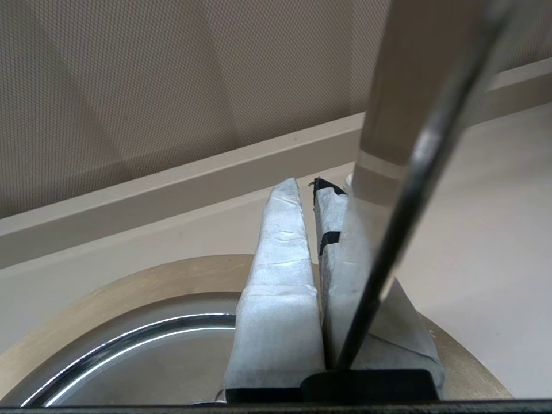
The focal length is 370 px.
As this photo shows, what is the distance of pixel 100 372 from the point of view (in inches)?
7.13

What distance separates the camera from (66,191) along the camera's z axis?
0.246m

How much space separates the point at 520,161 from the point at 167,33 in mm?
239

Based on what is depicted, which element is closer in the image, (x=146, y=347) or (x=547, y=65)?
(x=146, y=347)

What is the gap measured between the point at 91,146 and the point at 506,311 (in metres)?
0.254

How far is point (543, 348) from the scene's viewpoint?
175 mm

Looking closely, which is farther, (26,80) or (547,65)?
(547,65)

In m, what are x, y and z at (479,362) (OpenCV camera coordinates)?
(0.090, 0.069, 0.163)

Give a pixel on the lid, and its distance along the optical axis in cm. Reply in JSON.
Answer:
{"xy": [137, 356], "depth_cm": 18.3}

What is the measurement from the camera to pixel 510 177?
0.793ft

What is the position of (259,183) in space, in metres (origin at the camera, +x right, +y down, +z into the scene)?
(-0.011, -0.016, 0.254)

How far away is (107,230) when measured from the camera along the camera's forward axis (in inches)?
9.33

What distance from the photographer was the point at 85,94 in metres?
0.208

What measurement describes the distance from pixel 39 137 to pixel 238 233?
129 millimetres

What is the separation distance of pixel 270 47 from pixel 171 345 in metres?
0.179

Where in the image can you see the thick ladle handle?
(414, 144)

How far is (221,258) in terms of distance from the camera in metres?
0.216

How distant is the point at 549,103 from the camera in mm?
281
